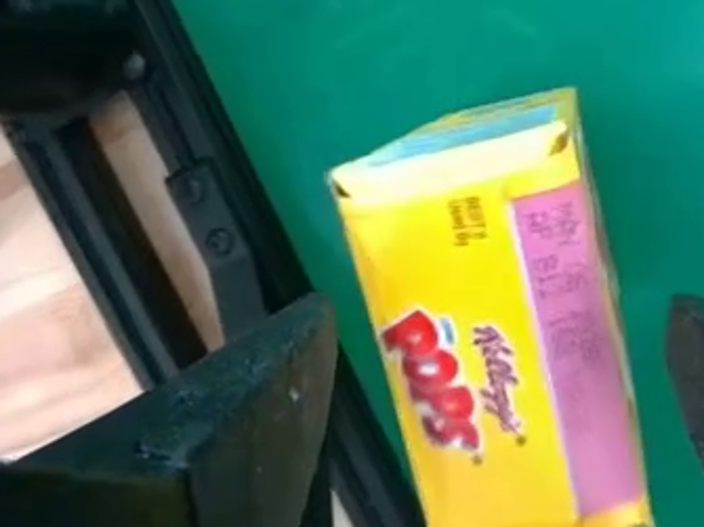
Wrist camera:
[request] What is the Euclidean distance from the gripper fingertips to the yellow box at <497, 324> (cm)?
[reply] 1.5 cm
